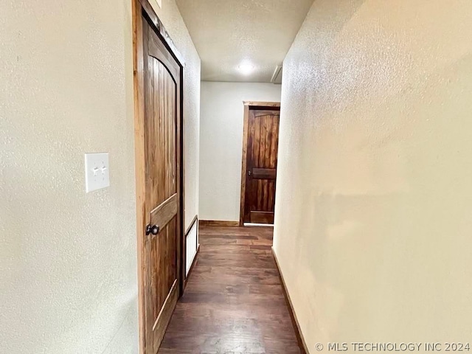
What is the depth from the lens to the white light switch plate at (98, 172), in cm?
86.1
